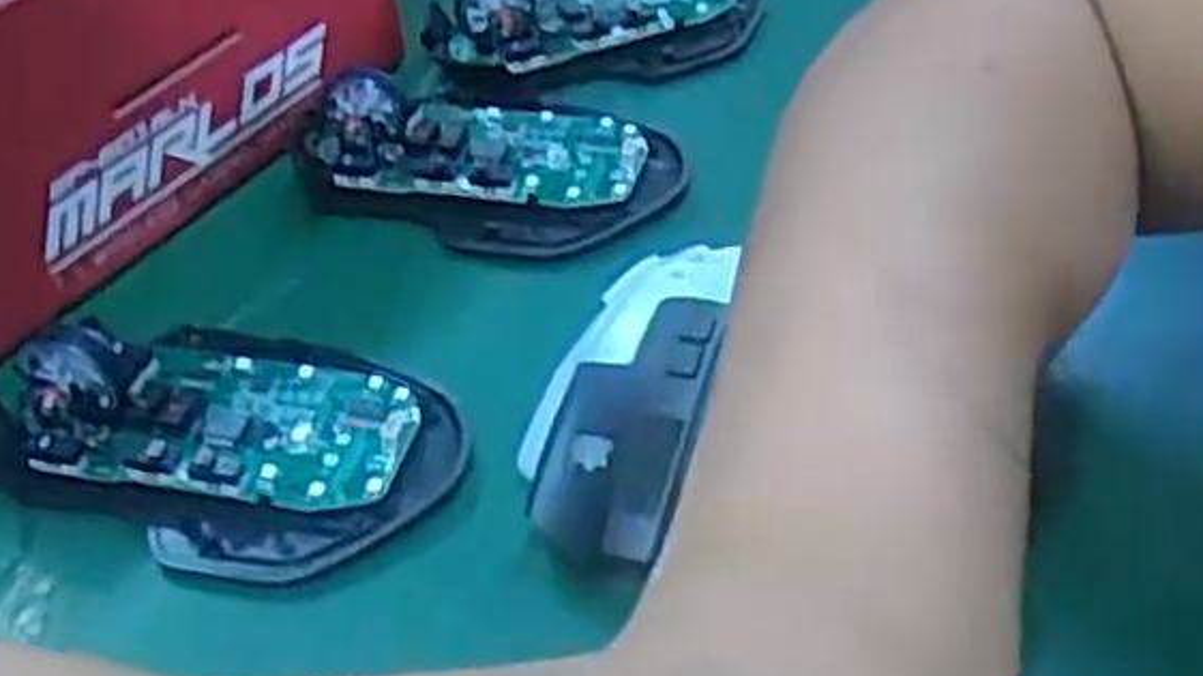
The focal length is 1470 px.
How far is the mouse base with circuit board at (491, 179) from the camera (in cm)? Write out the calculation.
Opposite edges: (298, 137), (675, 206)
Real size ~ 11.3 cm
Apparent size = sqrt((675 - 298)**2 + (206 - 137)**2) = 383 px
Depth = focal length * real size / apparent size = 1470 * 11.3 / 383 = 43.4 cm
